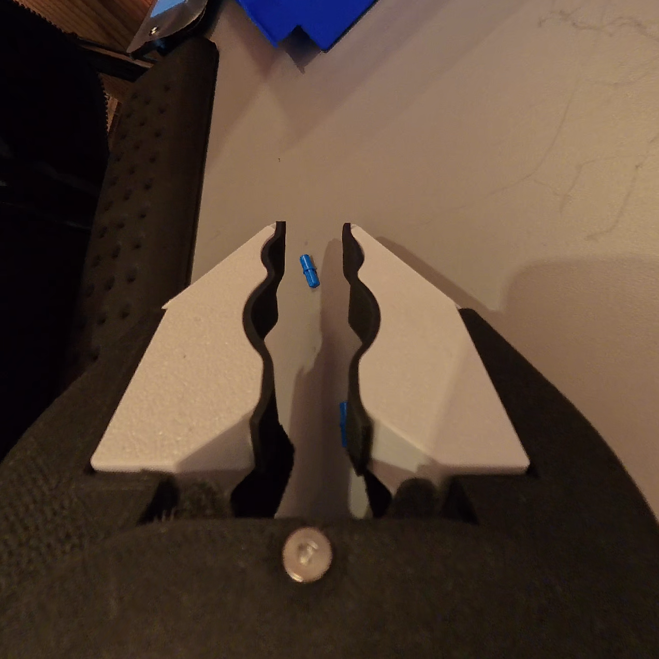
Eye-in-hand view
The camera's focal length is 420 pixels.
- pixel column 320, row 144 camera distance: 20.7 cm
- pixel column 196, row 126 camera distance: 26.3 cm
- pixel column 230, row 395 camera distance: 7.6 cm
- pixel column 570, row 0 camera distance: 14.8 cm
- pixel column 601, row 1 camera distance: 14.2 cm
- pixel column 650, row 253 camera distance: 12.3 cm
